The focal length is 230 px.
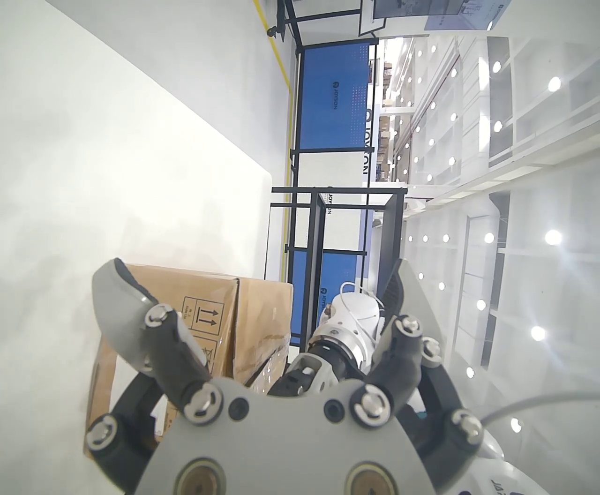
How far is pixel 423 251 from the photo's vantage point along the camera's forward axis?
211.65 inches

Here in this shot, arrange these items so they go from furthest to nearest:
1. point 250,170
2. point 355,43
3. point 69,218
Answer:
point 355,43
point 250,170
point 69,218

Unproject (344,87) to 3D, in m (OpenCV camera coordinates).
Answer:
(0.782, -2.227, 2.961)

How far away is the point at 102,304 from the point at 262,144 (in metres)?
2.477

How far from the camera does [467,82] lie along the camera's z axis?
3564mm

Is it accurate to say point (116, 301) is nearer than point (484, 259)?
Yes

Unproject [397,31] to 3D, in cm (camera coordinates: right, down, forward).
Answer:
(136.0, -269.9, 254.3)

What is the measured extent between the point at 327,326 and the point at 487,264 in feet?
16.421

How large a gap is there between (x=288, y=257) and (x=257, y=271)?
2.726 m

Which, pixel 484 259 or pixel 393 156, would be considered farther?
pixel 393 156

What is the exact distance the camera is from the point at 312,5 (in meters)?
2.308

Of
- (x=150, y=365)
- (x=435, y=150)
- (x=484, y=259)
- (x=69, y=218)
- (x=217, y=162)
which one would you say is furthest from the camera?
(x=435, y=150)

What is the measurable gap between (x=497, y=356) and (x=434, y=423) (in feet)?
17.022

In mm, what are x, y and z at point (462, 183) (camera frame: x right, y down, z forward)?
(3217, -1258, 3970)

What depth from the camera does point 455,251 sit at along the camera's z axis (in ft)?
14.898

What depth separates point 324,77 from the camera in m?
3.001

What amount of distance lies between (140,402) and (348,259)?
3.225 metres

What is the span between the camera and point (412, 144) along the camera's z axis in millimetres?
4933

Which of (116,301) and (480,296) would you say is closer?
(116,301)

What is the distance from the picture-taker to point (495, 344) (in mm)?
3574

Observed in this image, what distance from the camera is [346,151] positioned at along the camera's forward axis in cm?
309.8

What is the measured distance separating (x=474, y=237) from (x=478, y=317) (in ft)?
4.896

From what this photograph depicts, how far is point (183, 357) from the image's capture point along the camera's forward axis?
7.1 cm
